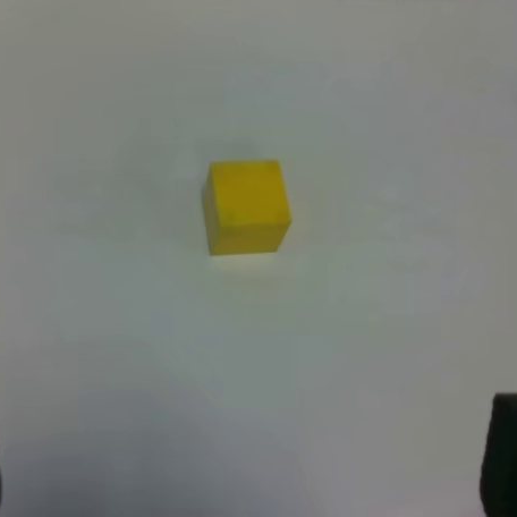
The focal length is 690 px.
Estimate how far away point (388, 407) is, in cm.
35.7
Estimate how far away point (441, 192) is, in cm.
42.9
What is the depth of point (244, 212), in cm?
35.5
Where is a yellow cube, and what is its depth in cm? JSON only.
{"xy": [247, 213], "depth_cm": 35.5}
